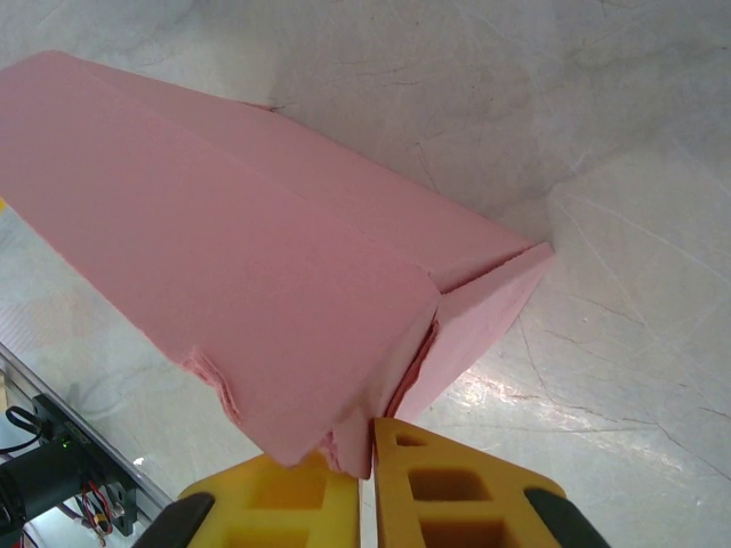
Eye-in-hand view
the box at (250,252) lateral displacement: left by 0.9 in
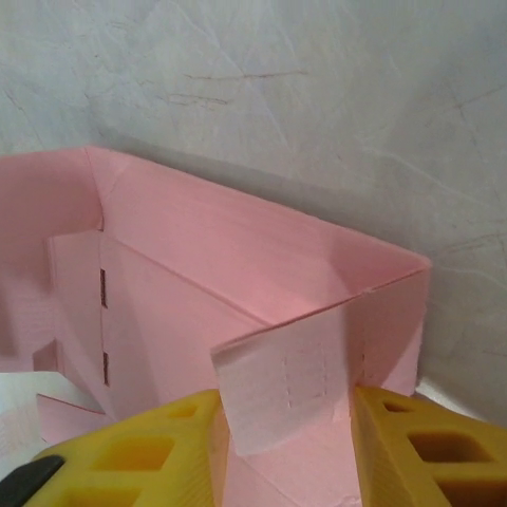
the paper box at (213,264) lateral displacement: left by 1.0 in
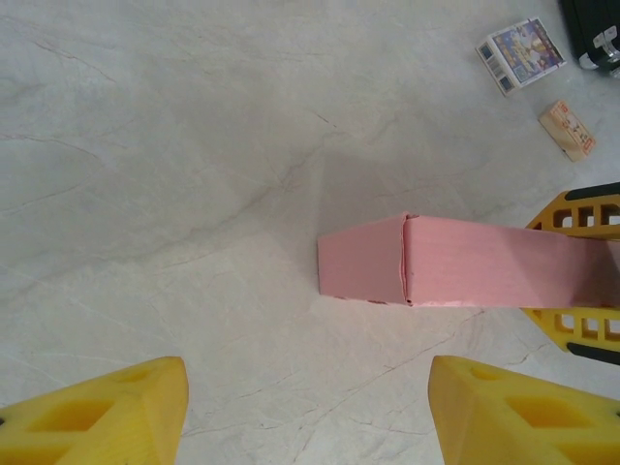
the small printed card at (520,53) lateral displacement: right by 8.4 in
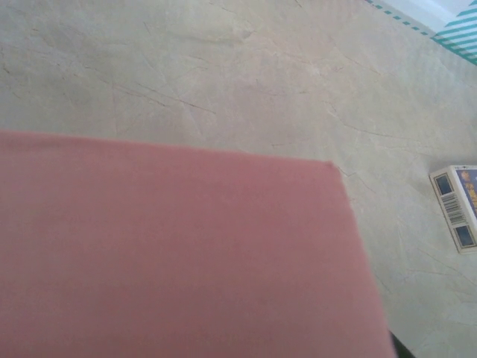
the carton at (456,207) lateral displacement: right by 6.0 in
